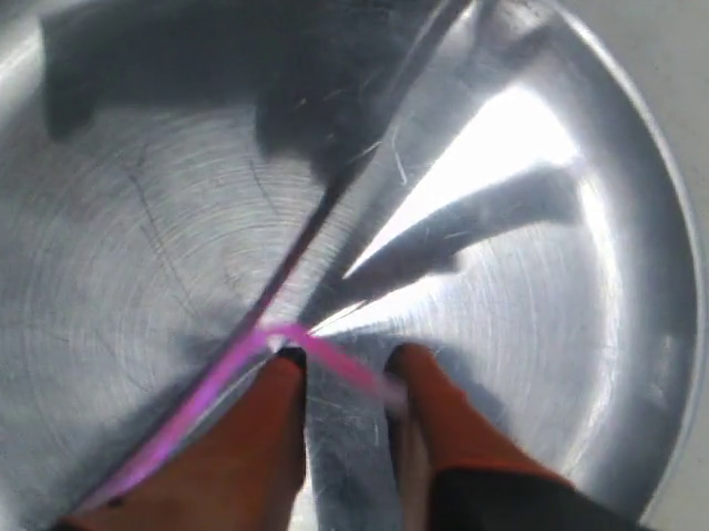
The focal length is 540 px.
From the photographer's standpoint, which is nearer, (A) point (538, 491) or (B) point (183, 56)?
(A) point (538, 491)

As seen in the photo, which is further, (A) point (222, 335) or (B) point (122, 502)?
(A) point (222, 335)

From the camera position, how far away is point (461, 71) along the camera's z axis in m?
0.154

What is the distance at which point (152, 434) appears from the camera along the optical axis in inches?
6.62

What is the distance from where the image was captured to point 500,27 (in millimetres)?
147

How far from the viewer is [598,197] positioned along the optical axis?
16.1 centimetres

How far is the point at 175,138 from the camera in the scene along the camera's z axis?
15.7 cm

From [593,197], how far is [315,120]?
0.277ft

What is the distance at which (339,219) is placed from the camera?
6.38 inches

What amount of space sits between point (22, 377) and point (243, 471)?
126 mm

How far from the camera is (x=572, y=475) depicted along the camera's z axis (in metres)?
0.184

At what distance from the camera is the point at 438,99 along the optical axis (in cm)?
15.6

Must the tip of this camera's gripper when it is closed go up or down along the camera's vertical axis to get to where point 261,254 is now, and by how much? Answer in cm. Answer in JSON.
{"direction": "up", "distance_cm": 2.7}

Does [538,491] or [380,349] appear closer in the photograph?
[538,491]

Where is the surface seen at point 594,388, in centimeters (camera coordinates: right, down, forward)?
(7.8, 4.8, 17.7)

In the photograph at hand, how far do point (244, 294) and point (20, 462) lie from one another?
8.5 centimetres

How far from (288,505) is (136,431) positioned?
0.086 metres

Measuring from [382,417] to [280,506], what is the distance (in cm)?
8.7

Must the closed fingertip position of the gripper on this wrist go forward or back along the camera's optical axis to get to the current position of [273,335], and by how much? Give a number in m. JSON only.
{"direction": "forward", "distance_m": 0.048}

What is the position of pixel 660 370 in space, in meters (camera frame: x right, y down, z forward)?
(0.095, 0.040, 0.170)

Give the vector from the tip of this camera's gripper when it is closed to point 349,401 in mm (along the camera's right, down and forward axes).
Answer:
(0, 19, 52)

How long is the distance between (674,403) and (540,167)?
8.3cm

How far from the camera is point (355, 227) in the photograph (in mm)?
163

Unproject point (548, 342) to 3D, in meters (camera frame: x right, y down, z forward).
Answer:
(0.062, 0.032, 0.174)

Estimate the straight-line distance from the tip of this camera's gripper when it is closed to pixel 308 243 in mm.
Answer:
55
